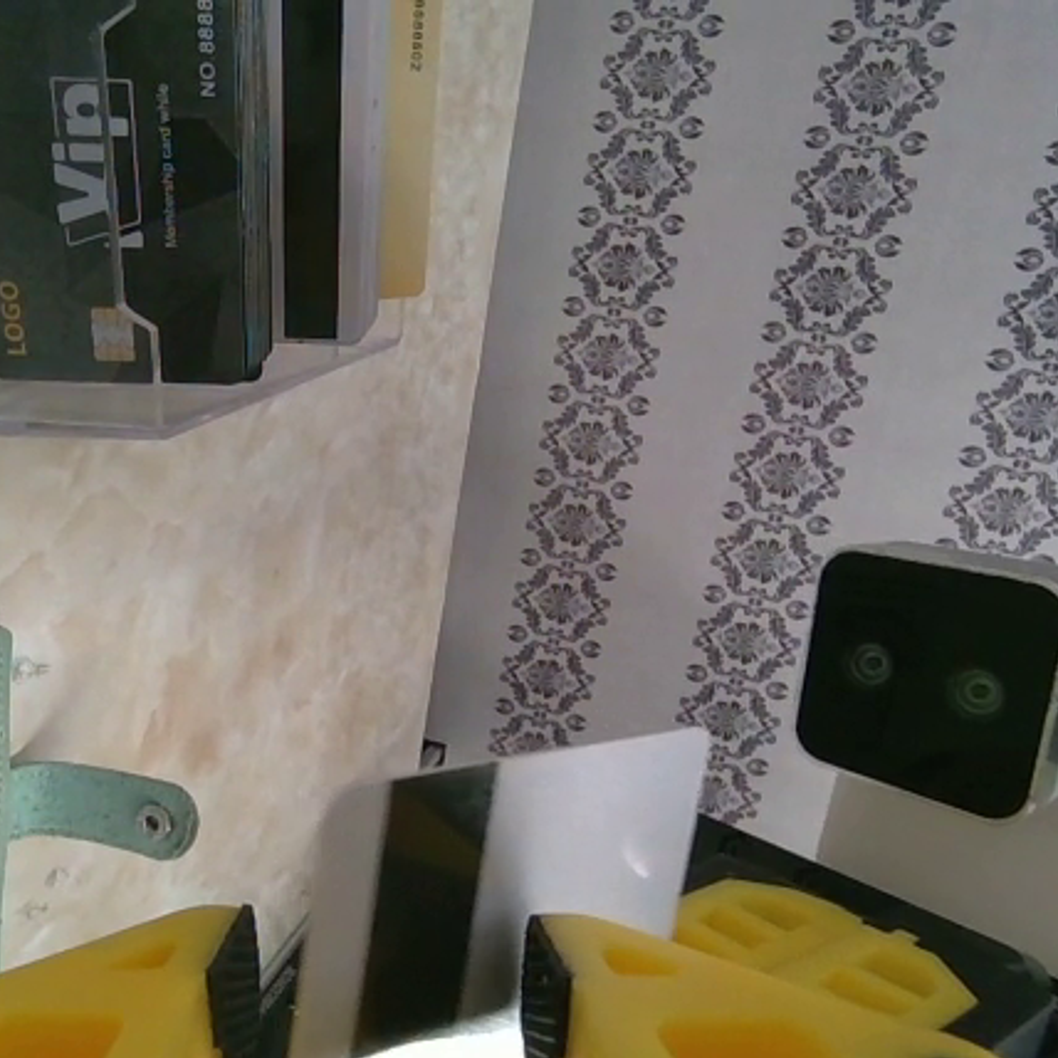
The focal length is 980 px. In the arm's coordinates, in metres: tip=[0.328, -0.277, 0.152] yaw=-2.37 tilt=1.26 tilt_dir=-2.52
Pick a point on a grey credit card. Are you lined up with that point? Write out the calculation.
Grey credit card: pixel (530, 829)
Going straight down, the gripper lands at: (392, 956)
Gap right in the picture ≈ 0.010 m
Gap up in the picture ≈ 0.011 m
Picture right, in the arm's axes = (cos(yaw), sin(yaw)) = (cos(-2.37), sin(-2.37)) = (-0.717, -0.697)
Picture up, in the arm's axes = (-sin(yaw), cos(yaw)) = (0.697, -0.717)
Move = gap right × picture right + gap up × picture up = 0.010 × (-0.717, -0.697) + 0.011 × (0.697, -0.717) = (0.000, -0.015) m
Target = tip + move = (0.328, -0.277) + (0.000, -0.015) = (0.328, -0.292) m
Length of the move = √(0.000² + (-0.015)²) = 0.015 m
Lined up (within 0.02 m)? 0.015 < 0.02, so yes
